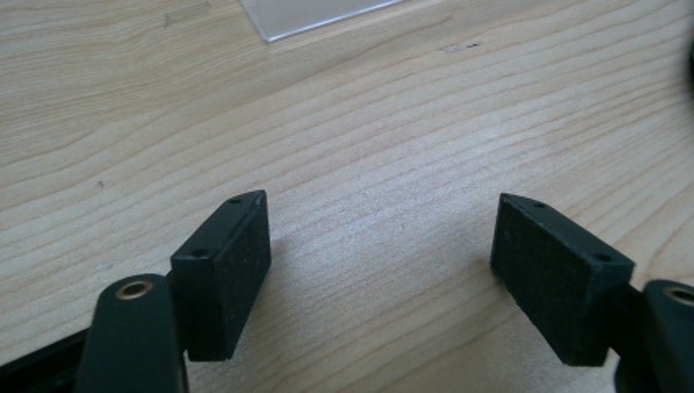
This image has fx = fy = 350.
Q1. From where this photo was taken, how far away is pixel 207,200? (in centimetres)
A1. 11.6

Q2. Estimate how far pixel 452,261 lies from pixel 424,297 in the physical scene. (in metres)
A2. 0.014

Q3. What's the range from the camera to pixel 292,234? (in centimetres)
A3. 11.0

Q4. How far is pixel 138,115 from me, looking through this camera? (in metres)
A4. 0.133

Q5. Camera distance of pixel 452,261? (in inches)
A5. 4.2

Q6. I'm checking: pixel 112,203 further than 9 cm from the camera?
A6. Yes

